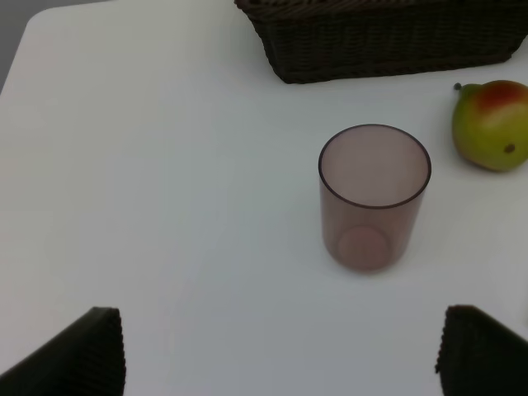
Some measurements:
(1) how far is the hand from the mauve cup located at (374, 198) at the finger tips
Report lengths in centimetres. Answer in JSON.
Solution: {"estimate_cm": 22.8}
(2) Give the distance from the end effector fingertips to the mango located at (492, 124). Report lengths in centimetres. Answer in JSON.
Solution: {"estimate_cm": 29.0}
